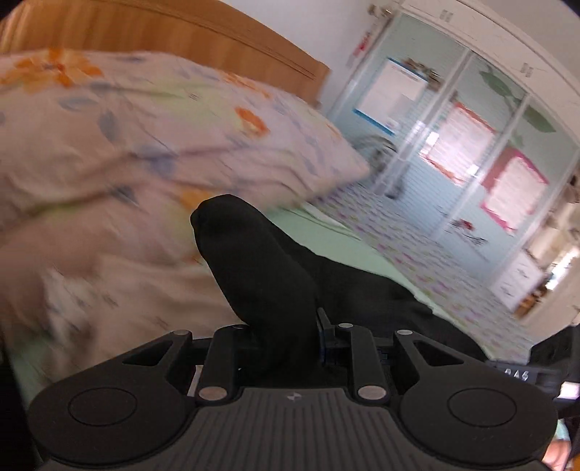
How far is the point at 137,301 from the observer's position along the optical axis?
11.81 inches

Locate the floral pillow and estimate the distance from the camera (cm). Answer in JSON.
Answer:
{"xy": [152, 138], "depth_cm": 40.3}

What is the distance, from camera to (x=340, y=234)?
33.50 inches

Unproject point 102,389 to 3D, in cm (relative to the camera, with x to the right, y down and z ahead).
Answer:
(-5.0, 3.7, 5.1)

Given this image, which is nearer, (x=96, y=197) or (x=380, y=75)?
(x=96, y=197)

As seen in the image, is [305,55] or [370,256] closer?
[370,256]

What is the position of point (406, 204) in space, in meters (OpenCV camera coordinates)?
(1.048, -0.420, 2.332)

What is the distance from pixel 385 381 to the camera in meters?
0.06

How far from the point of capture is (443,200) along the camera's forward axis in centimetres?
214.7

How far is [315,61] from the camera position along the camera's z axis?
4.253 feet

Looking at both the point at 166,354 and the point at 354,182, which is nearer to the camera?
the point at 166,354

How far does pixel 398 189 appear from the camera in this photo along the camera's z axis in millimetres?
2330

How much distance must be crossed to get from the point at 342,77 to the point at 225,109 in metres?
1.91

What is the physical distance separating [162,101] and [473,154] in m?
2.40

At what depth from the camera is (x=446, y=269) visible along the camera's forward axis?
3.898ft

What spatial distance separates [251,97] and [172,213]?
0.50 metres

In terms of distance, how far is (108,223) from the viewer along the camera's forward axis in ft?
1.06

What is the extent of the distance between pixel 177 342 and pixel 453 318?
0.99 m
